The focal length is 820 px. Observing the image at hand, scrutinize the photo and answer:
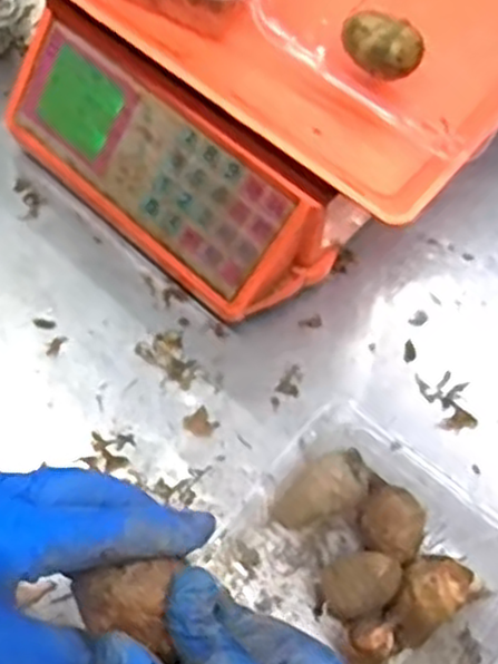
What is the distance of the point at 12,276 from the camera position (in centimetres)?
50.8

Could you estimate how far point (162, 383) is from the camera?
495mm

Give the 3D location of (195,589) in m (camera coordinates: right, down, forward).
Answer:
(-0.019, 0.089, 0.279)

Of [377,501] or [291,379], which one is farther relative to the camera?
[291,379]

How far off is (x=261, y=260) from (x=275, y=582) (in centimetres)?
18.0

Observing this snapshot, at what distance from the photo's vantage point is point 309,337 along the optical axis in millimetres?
514

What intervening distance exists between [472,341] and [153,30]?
26.1cm

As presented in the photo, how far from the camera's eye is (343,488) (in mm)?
450

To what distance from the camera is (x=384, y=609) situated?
43.3cm

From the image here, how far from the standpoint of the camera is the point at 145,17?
44.3cm

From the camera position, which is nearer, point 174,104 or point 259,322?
point 174,104

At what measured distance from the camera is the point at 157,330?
1.657 ft

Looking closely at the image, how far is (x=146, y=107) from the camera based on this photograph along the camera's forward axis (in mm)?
472

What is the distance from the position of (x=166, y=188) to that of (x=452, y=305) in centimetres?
19.0

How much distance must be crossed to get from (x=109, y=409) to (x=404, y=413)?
17.4 centimetres

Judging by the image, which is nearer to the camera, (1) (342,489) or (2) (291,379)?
(1) (342,489)

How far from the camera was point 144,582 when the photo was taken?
11.02 inches

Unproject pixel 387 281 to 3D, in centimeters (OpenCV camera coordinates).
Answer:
(8.3, -3.1, 53.1)

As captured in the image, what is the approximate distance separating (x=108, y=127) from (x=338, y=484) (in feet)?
0.805

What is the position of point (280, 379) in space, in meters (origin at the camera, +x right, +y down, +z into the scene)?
(0.017, 0.029, 0.501)

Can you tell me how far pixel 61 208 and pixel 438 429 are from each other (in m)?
0.271
